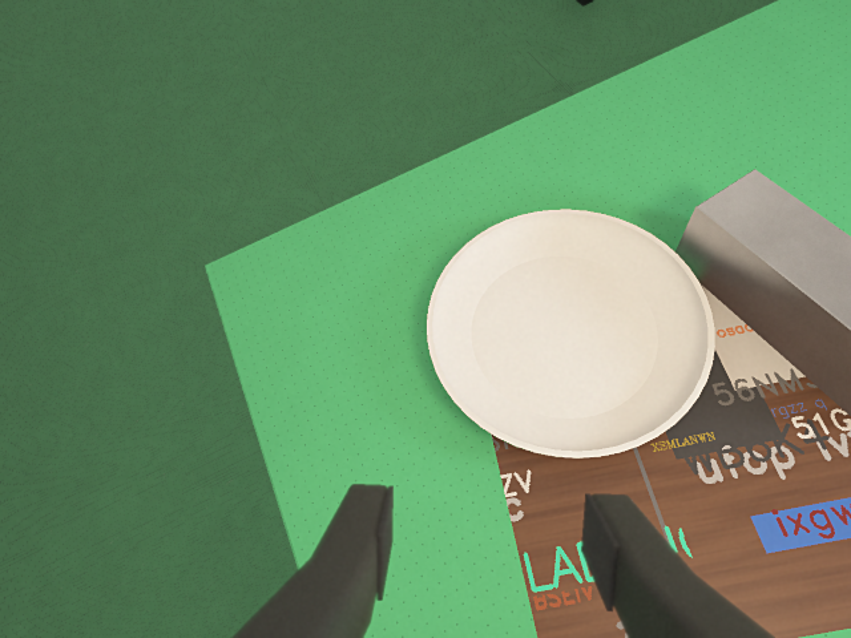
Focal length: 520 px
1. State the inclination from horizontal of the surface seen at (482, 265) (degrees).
27
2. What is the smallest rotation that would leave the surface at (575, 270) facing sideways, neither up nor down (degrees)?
90
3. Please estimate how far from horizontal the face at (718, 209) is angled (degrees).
0
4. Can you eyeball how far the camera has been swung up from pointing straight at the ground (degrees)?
29
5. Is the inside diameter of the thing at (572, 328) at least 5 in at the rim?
Yes.
